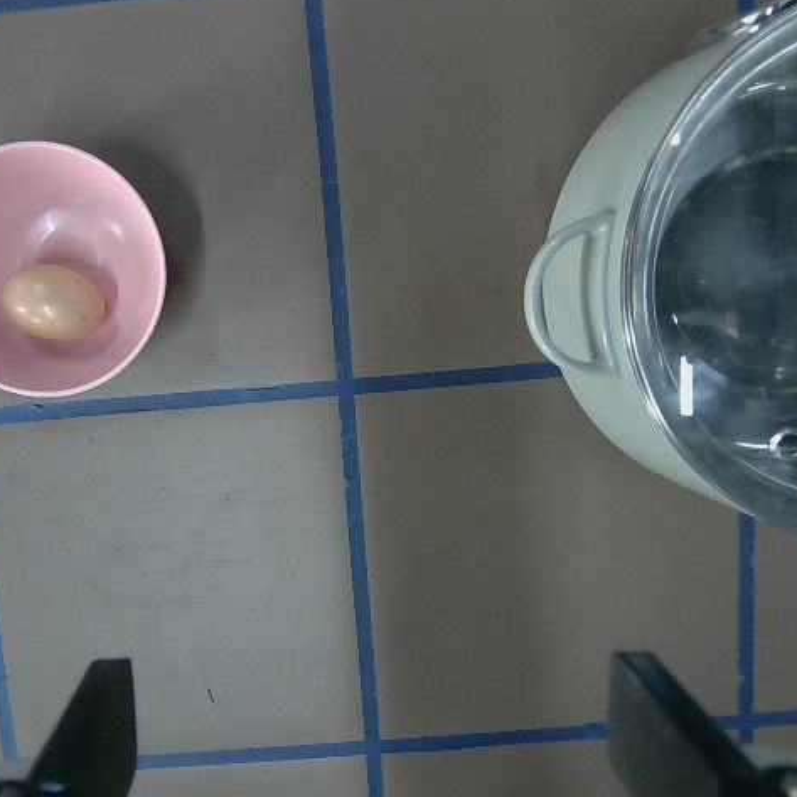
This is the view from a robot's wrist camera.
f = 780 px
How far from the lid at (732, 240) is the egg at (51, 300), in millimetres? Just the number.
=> 371
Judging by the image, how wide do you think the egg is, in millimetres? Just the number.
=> 41
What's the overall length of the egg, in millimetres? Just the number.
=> 58
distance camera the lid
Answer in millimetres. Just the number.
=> 415
